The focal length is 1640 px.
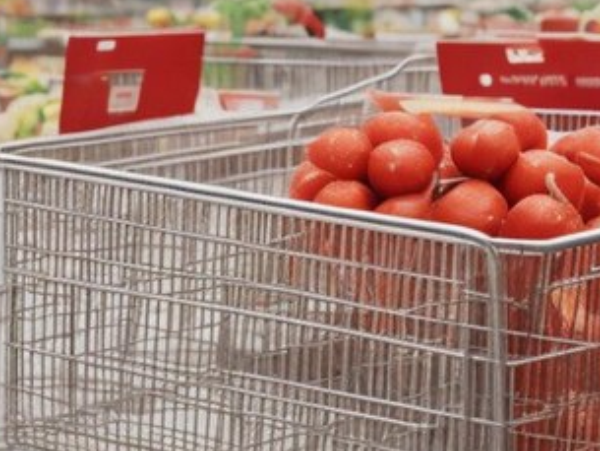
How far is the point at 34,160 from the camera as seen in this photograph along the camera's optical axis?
2536 millimetres

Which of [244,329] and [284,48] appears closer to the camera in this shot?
[244,329]

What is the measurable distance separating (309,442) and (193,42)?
1.41m

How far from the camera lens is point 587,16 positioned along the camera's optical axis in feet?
20.4

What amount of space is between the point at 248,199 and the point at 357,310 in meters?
0.21

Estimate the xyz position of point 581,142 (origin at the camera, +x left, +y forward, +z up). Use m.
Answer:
(-0.43, 2.52, 0.13)

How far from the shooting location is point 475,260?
6.87 feet

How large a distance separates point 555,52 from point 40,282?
3.60ft

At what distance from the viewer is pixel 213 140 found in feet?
11.2

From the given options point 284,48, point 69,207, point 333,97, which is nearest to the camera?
point 69,207

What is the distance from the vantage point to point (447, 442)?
217 cm

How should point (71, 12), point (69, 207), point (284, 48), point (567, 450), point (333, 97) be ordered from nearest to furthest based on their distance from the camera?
point (567, 450) → point (69, 207) → point (333, 97) → point (284, 48) → point (71, 12)

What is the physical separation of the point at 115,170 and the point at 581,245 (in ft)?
2.64

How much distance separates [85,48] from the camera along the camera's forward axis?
3.25m

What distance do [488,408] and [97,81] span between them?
1.48m

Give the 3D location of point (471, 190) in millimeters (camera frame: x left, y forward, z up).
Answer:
(-246, 2369, 51)

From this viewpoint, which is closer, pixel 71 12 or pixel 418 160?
pixel 418 160

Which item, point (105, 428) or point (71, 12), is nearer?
point (105, 428)

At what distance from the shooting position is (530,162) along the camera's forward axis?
93.8 inches

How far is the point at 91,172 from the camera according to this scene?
2.47 metres

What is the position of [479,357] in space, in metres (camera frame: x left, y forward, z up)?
(-0.22, 2.05, -0.16)

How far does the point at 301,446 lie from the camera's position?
2.36 m

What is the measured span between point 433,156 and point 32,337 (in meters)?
0.69
